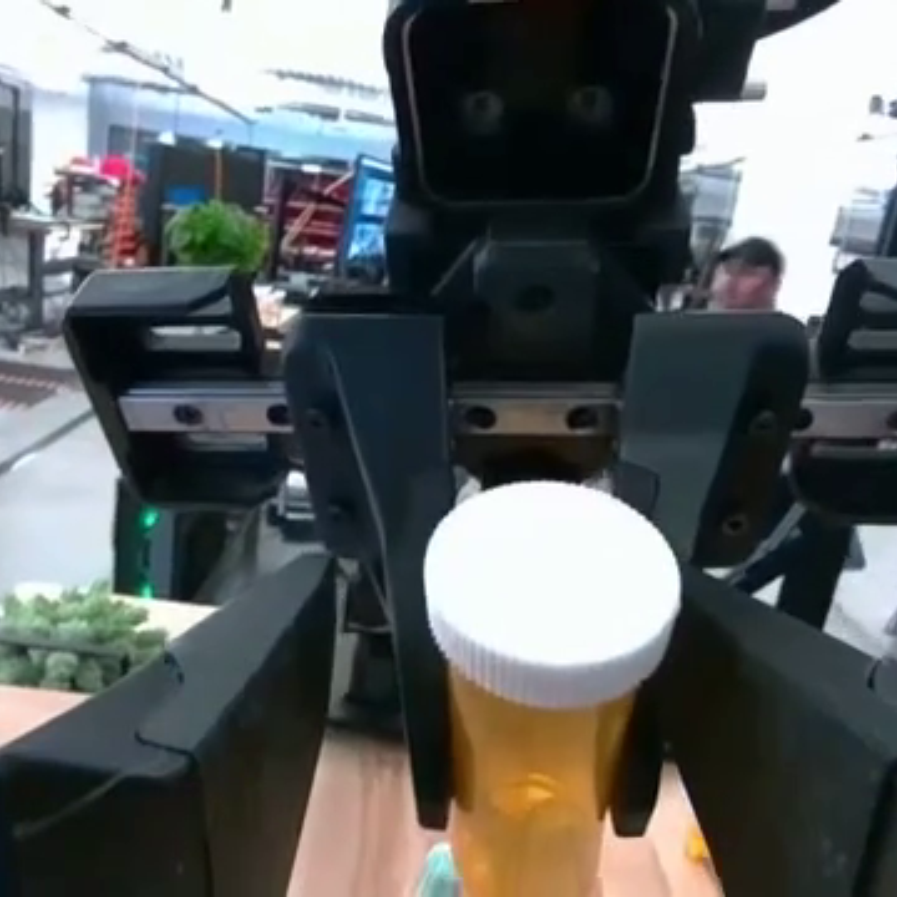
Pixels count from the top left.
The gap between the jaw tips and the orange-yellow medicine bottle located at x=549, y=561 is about 2.5 centimetres.
